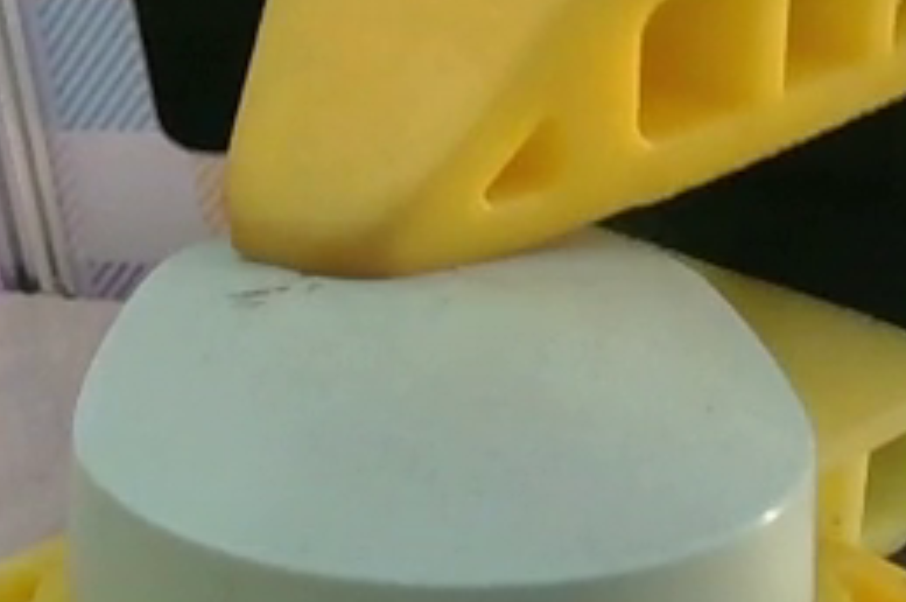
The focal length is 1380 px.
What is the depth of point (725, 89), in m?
0.092
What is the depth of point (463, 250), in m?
0.085
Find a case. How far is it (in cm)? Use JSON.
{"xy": [439, 495], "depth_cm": 6.0}
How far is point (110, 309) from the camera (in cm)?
76.5
